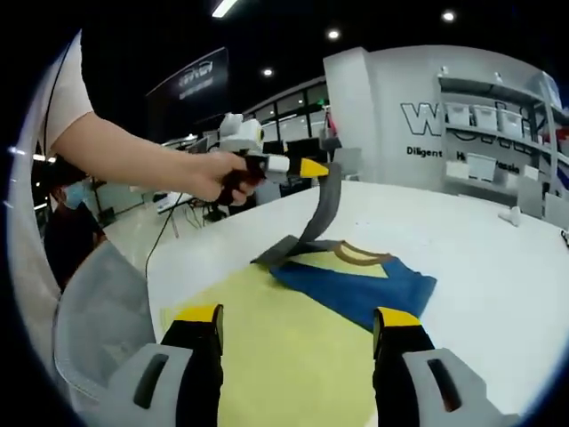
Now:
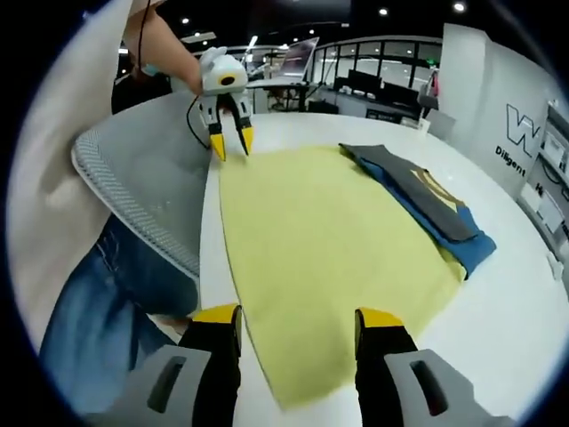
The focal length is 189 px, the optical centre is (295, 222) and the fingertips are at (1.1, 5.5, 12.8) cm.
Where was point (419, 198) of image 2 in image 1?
[342, 289]
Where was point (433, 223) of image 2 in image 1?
[362, 310]
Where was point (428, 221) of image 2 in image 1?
[356, 309]
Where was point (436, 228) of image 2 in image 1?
[366, 313]
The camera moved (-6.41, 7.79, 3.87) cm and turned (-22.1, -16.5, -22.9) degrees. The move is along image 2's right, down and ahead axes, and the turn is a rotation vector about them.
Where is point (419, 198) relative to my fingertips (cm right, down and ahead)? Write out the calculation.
In image 1: (342, 289)
Lens distortion: too large to triangulate
Depth ≈ 25.3 cm
Right of the camera ≈ 19.8 cm
Down from the camera ≈ -3.9 cm
From the fingertips = (right, down, depth) − fingertips = (19.8, -3.9, 25.3) − (1.1, 5.5, 12.8) = (18.7, -9.4, 12.5) cm
Is that point where the fingertips would close? no
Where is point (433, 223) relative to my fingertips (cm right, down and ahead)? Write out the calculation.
In image 1: (362, 310)
Lens distortion: too large to triangulate
Depth ≈ 21.7 cm
Right of the camera ≈ 19.7 cm
Down from the camera ≈ 0.1 cm
From the fingertips = (right, down, depth) − fingertips = (19.7, 0.1, 21.7) − (1.1, 5.5, 12.8) = (18.6, -5.4, 8.9) cm
Is that point where the fingertips would close? no
